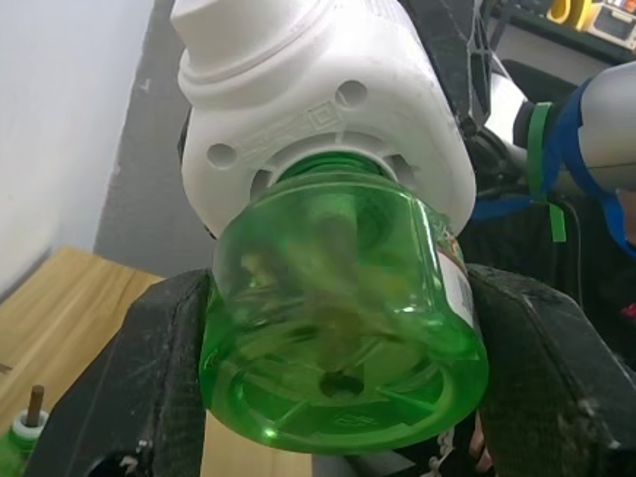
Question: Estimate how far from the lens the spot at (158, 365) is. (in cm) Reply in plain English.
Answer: The camera is 6.7 cm from the spot at (158, 365).

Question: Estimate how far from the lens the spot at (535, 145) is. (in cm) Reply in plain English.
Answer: The camera is 29.9 cm from the spot at (535, 145).

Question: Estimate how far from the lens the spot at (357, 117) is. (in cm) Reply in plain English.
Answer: The camera is 10.1 cm from the spot at (357, 117).

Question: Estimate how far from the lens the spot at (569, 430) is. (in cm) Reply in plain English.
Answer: The camera is 6.4 cm from the spot at (569, 430).

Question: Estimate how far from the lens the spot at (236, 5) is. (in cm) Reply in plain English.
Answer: The camera is 9.2 cm from the spot at (236, 5).

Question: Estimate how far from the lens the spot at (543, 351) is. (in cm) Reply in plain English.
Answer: The camera is 7.0 cm from the spot at (543, 351).

